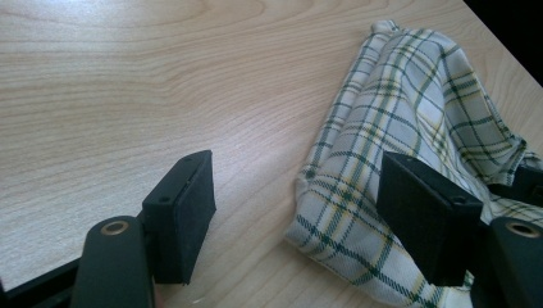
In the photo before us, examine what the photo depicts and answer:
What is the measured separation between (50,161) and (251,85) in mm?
90

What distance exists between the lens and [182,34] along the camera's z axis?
14.0 centimetres

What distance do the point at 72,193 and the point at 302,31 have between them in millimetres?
161

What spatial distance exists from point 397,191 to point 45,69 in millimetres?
132

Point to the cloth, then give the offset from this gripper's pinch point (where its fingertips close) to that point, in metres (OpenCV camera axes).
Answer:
[410, 102], offset (0.067, -0.036, 0.039)

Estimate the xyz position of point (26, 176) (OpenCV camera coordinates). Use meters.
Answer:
(-0.076, 0.007, 0.086)

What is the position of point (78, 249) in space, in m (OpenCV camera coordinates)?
(-0.058, 0.029, 0.083)

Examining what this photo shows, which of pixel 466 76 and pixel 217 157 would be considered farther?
pixel 466 76

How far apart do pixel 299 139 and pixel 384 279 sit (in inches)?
2.79

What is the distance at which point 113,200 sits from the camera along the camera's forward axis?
93mm

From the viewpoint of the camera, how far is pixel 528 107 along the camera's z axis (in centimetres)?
31.6

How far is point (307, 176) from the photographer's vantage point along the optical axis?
5.03 inches

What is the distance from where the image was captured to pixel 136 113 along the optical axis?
0.11 meters

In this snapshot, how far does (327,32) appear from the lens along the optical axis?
20.0cm

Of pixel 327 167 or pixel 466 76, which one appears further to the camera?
pixel 466 76

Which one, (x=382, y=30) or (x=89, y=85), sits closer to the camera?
(x=89, y=85)

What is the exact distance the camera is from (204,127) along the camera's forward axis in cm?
12.0

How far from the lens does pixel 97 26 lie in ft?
0.40
